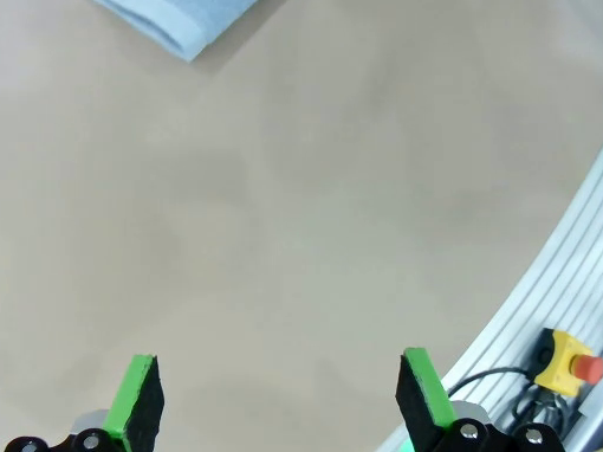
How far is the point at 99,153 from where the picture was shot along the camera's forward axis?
28.0cm

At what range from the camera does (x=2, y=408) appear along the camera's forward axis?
279 mm

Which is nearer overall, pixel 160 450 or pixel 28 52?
pixel 28 52

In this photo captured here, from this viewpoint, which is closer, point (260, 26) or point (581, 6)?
point (260, 26)

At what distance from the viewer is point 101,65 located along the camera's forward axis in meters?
0.272

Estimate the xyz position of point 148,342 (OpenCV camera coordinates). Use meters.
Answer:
(-0.115, 0.087, 0.301)

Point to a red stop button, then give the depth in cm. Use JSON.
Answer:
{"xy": [577, 362], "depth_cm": 47.9}

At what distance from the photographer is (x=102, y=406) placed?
0.298m

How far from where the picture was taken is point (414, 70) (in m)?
0.321

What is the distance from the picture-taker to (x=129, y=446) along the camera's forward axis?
9.5cm

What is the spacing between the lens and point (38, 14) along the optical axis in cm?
25.6

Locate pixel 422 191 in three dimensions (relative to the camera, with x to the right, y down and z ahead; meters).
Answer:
(0.097, -0.028, 0.333)

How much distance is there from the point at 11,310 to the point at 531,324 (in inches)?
24.16

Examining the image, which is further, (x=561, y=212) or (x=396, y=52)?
(x=561, y=212)

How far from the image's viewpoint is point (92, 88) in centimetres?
27.3

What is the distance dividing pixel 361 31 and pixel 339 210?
14.0cm

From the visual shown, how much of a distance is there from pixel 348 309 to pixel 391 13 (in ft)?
0.784

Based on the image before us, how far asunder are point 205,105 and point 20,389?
0.273 metres
